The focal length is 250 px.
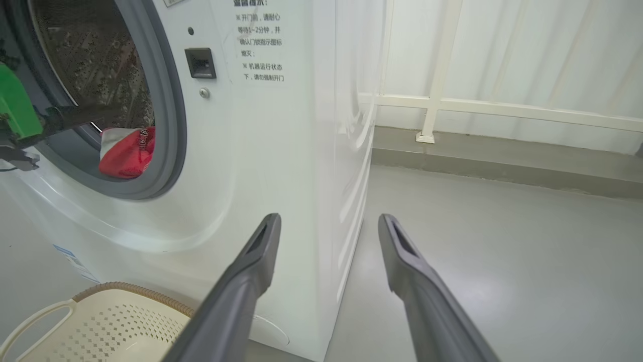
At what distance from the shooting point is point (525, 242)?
26.91 inches

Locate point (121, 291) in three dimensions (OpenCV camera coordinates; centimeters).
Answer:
(-34.1, 15.7, 41.4)

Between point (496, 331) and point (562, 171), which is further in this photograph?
point (562, 171)

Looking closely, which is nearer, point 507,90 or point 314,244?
point 314,244

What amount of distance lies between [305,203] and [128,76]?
0.618 metres

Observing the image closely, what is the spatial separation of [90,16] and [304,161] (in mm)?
596

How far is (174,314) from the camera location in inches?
15.48

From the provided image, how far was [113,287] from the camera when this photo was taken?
41.2 centimetres

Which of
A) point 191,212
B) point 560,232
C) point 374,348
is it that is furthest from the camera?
point 560,232

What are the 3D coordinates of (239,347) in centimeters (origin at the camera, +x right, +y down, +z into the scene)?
(-2.1, 3.9, 6.4)

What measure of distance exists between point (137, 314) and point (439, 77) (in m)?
1.185

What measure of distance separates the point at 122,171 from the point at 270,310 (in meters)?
0.287

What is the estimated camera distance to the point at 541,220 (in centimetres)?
75.2

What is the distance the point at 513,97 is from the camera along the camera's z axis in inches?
38.36

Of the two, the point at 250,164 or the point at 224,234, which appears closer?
the point at 250,164

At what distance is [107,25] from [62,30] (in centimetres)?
13.4

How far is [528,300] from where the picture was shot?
21.01 inches

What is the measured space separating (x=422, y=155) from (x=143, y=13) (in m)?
0.981

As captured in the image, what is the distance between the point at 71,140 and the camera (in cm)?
35.6

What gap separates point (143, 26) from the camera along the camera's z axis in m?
0.185

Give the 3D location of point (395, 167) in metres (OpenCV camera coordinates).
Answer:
(0.322, -0.141, 1.049)

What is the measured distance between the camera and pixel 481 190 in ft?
2.957

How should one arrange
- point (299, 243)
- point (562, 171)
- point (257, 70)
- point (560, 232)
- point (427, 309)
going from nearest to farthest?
1. point (427, 309)
2. point (257, 70)
3. point (299, 243)
4. point (560, 232)
5. point (562, 171)
